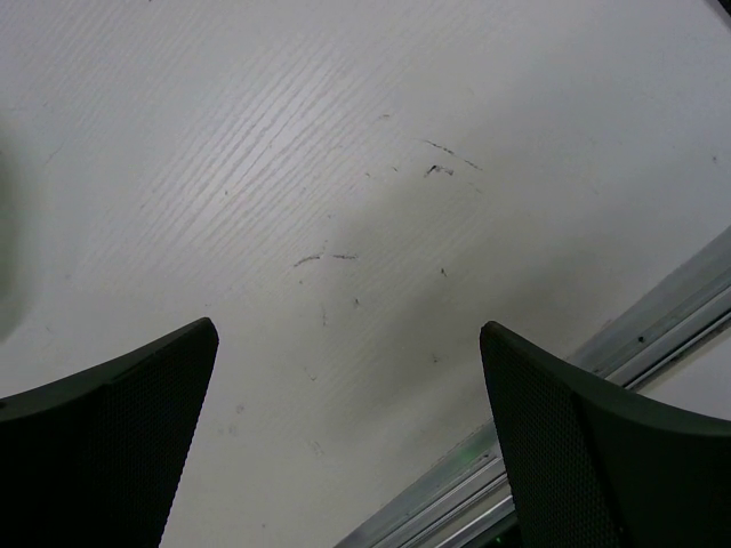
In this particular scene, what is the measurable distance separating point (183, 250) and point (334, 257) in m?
0.087

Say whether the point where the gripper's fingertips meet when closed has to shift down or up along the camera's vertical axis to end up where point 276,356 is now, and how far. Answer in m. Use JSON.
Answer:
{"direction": "down", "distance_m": 0.028}

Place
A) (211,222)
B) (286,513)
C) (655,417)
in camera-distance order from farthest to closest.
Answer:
(286,513)
(211,222)
(655,417)

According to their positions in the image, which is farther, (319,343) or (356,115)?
(319,343)

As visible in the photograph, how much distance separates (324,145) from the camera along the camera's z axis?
23.8cm

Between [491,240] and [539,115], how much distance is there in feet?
0.220

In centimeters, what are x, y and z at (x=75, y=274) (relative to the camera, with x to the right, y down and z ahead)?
(-17.3, -0.4, 26.4)

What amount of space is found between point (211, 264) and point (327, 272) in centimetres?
6.7

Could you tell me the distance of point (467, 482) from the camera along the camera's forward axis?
28.3cm

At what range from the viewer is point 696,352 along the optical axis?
0.241m

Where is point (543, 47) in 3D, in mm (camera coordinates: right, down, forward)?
(88, -116, 220)

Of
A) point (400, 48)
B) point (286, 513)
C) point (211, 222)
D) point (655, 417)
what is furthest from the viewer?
point (286, 513)

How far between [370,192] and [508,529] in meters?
0.215

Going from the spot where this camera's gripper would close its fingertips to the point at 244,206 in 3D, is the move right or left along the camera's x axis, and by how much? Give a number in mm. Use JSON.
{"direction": "left", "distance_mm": 61}

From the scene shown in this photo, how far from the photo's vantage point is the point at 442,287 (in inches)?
9.68

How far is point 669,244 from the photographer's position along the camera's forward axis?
231 mm

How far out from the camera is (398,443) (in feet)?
0.872

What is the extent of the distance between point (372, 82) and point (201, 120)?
3.72 inches

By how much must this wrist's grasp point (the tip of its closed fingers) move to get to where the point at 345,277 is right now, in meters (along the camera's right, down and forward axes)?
(-0.005, -0.018, 0.100)

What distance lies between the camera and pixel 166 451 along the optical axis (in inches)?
4.50

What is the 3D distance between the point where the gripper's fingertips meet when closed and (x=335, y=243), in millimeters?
105

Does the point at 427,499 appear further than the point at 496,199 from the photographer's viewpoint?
Yes

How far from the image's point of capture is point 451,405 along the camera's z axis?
0.258 m

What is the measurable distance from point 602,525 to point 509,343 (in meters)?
0.053

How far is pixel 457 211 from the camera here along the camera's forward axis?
0.238 meters

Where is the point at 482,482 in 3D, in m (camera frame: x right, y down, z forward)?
(0.074, 0.128, 0.283)
